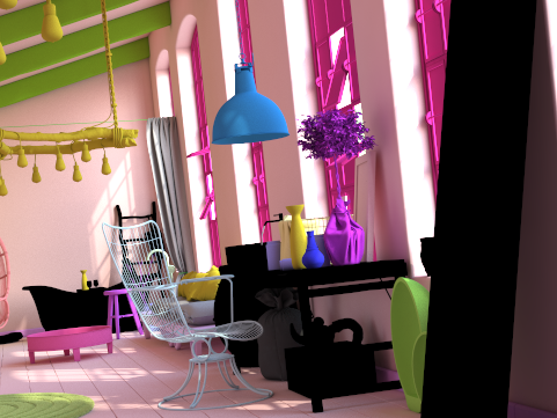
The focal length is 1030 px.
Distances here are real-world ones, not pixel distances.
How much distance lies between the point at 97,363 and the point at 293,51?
371cm

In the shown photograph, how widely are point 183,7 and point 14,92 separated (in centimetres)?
353

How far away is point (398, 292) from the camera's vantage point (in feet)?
18.7

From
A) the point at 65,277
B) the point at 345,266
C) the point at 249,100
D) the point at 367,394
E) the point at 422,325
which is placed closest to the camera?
the point at 422,325

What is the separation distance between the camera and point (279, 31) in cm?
826

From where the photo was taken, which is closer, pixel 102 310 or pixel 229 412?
pixel 229 412

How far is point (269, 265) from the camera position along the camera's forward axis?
7055 millimetres

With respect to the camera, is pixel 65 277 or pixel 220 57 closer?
pixel 220 57

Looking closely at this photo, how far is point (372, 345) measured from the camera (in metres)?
5.95

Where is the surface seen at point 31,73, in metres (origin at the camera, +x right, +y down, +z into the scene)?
(-3.44, -1.89, 14.26)

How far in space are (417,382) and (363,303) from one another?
1600 mm

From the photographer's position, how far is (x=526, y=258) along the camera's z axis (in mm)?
4711

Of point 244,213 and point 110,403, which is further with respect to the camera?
point 244,213

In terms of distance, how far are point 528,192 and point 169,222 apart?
8.75 meters

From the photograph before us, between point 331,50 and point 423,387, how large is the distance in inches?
134

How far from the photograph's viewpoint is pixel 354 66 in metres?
7.29

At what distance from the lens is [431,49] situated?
6031 millimetres

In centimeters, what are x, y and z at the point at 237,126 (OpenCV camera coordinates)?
(-26, -53, 666)

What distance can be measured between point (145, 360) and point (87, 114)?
6085mm

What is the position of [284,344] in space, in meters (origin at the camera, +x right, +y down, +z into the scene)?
(0.04, 0.96, 7.26)

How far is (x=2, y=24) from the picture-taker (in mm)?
10405

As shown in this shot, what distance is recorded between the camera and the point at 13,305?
14.3 m

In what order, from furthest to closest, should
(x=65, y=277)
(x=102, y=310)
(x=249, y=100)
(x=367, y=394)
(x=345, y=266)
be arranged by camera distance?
(x=65, y=277) > (x=102, y=310) > (x=249, y=100) > (x=367, y=394) > (x=345, y=266)
